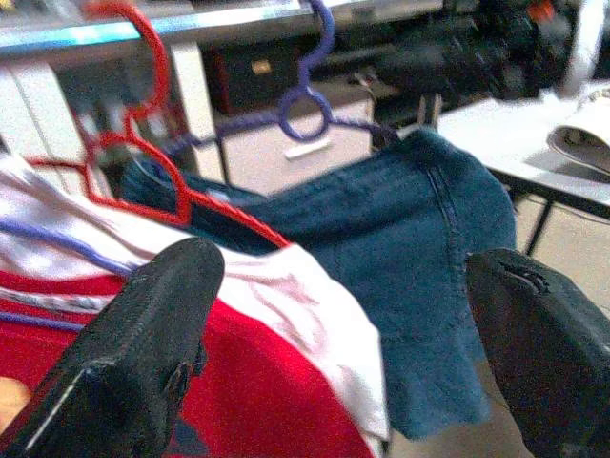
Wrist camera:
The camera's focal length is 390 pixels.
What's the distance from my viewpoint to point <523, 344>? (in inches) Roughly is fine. 3 inches.
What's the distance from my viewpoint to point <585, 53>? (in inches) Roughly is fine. 8 inches.
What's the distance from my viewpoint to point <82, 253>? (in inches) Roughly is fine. 8 inches.
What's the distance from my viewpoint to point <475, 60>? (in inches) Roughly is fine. 9 inches.
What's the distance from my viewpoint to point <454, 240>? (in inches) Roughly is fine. 13 inches.
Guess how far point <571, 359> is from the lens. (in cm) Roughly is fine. 6 centimeters.
